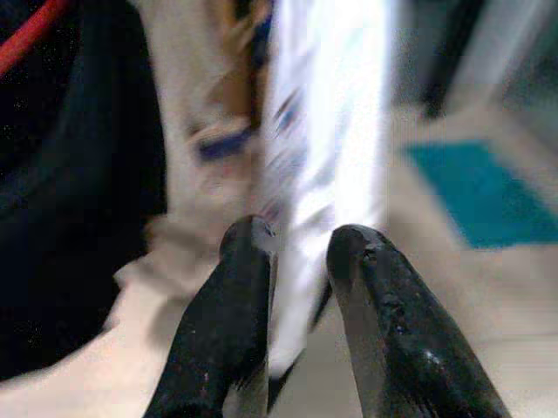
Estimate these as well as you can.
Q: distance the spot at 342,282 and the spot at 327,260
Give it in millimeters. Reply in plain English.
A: Straight-line distance, the spot at 342,282 to the spot at 327,260: 18 mm.
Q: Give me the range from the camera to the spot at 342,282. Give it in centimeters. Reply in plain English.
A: The spot at 342,282 sits 9.3 cm from the camera.
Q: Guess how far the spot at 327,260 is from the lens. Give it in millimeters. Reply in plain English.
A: The distance between the lens and the spot at 327,260 is 110 mm.
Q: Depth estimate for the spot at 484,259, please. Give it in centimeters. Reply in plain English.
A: The spot at 484,259 lies at roughly 89.0 cm from the camera.
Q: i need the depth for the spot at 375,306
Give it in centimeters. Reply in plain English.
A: The distance between the lens and the spot at 375,306 is 6.5 cm.
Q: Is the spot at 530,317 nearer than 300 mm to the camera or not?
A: No
